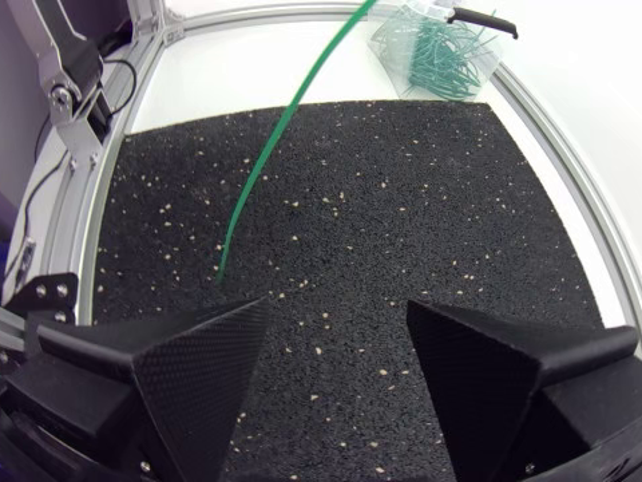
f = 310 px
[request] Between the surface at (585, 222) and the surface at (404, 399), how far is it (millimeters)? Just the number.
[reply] 392
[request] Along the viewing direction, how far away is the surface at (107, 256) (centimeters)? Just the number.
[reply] 28.1
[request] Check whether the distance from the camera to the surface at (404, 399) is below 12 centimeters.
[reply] Nope.
